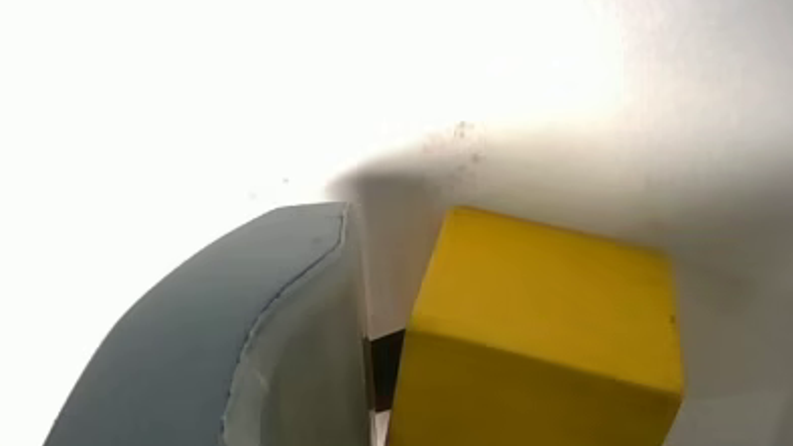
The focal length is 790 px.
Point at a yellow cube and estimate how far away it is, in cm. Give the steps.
Position in the image: (539, 394)
Opposite edges: (402, 354), (677, 409)
Apparent size = √((677 − 402)² + (409 − 354)²) = 280 px
Real size ≈ 3.9 cm
Depth = focal length × real size / apparent size = 790 × 3.9 / 280 = 11.0 cm
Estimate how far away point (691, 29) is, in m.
0.121
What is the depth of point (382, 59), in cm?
13.7
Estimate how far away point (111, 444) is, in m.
0.078
